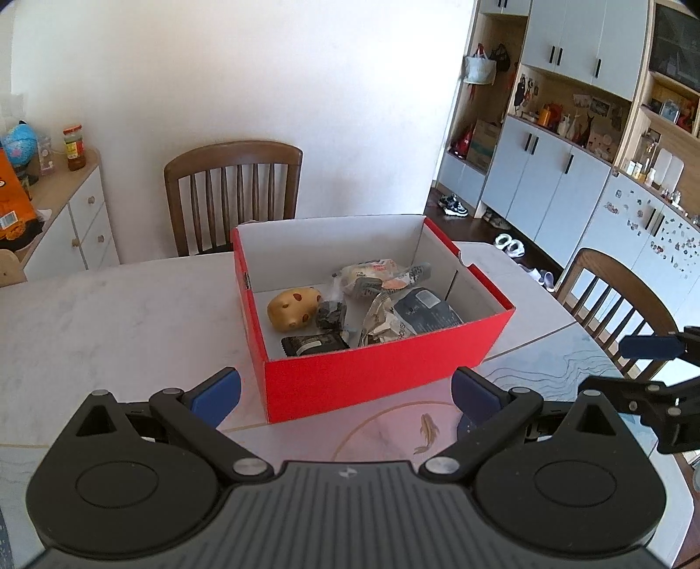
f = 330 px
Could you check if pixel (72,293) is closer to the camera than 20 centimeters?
nope
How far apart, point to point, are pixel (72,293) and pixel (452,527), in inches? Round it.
In the real scene, pixel (72,293) and pixel (452,527) are separated by 22 inches, point to point.
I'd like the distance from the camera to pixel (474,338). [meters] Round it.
Pixel (474,338) lies at roughly 0.33 meters from the camera.
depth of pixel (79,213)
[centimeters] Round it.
The distance between the lens and pixel (79,213) is 63 centimeters.
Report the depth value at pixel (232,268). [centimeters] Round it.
From the lens, pixel (232,268) is about 48 centimeters away.
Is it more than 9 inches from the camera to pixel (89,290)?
yep
